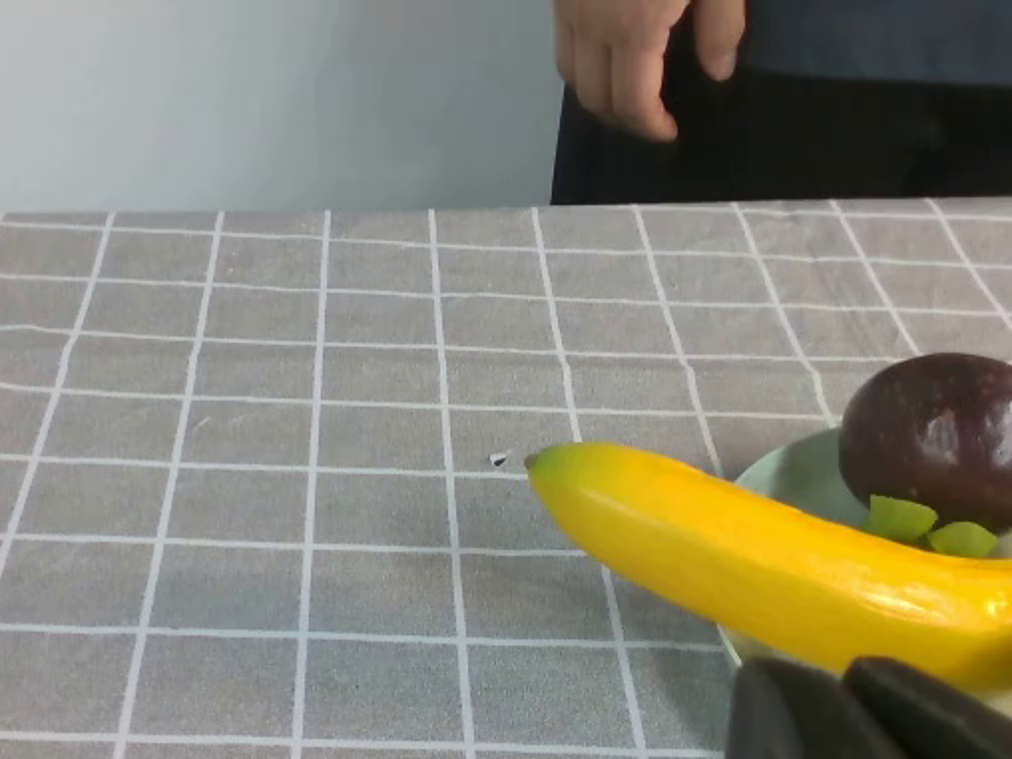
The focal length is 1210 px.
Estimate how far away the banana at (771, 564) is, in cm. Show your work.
Physical size ≈ 3.8 cm
Edges: (750, 636), (789, 507)
Size in the image = √((789 - 750)² + (636 - 507)²) = 135 px
Depth = focal length × physical size / size in the image = 1210 × 3.8 / 135 = 34.1 cm
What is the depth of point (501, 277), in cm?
52.3
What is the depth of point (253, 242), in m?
0.54
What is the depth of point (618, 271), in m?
0.53
